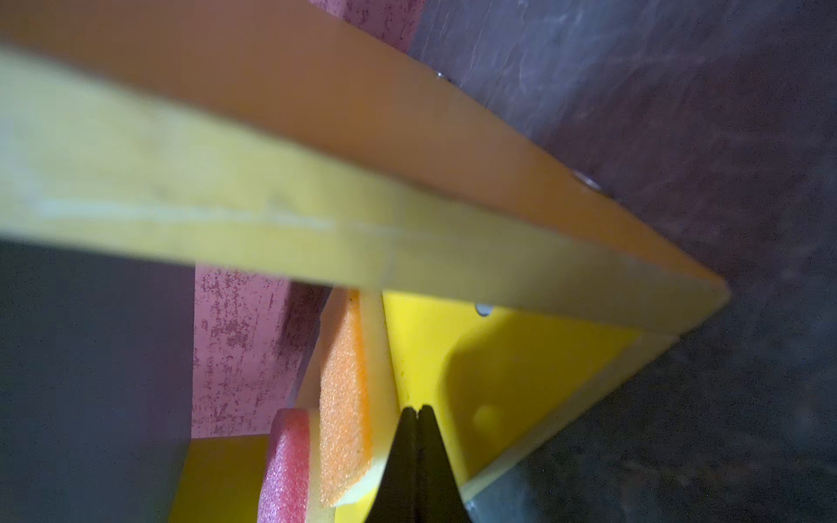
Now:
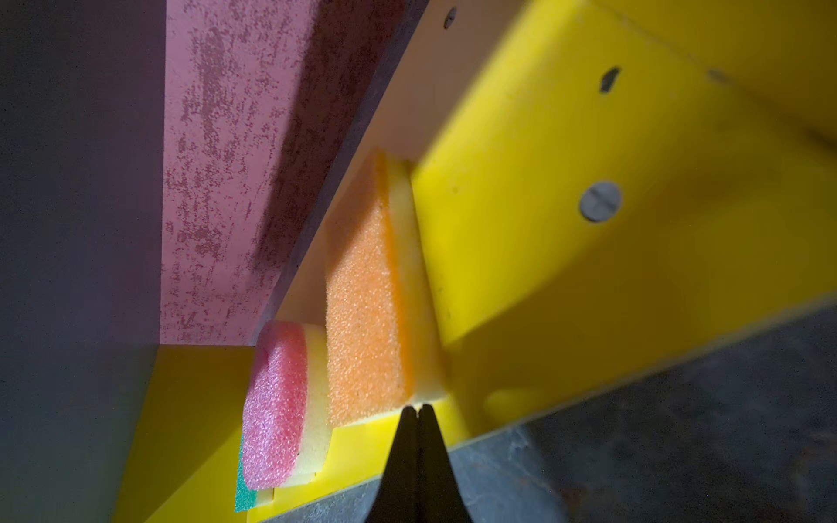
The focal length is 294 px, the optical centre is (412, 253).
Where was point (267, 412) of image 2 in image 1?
[272, 504]
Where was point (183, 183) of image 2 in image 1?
[216, 285]
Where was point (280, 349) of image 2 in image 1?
[285, 438]
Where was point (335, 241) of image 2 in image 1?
[327, 330]
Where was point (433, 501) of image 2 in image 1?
on the gripper
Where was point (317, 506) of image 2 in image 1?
out of view
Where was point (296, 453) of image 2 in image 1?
out of view
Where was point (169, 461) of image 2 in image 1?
out of view
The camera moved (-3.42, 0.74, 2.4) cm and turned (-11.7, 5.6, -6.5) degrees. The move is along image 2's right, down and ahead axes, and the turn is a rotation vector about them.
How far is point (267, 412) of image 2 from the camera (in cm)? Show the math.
Same point in image 1: (272, 504)
Lens distortion: small, but non-square pixels can throw off triangulation
Estimated depth ≈ 17.6 cm
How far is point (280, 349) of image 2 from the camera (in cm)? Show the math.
Same point in image 1: (285, 438)
Lens distortion: small, but non-square pixels can throw off triangulation
Estimated depth ≈ 18.8 cm
